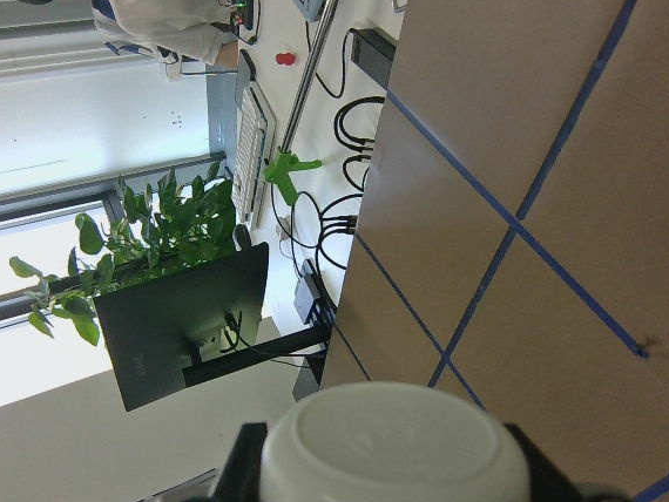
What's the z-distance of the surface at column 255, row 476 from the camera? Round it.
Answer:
roughly 0.13 meters
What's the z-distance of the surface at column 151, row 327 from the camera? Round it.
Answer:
roughly 1.01 meters
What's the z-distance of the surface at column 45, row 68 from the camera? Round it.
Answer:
roughly 3.16 meters
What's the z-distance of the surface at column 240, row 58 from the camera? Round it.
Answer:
roughly 1.26 meters
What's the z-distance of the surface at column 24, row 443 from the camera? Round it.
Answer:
roughly 2.29 meters
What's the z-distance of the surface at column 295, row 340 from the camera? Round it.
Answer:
roughly 1.18 meters
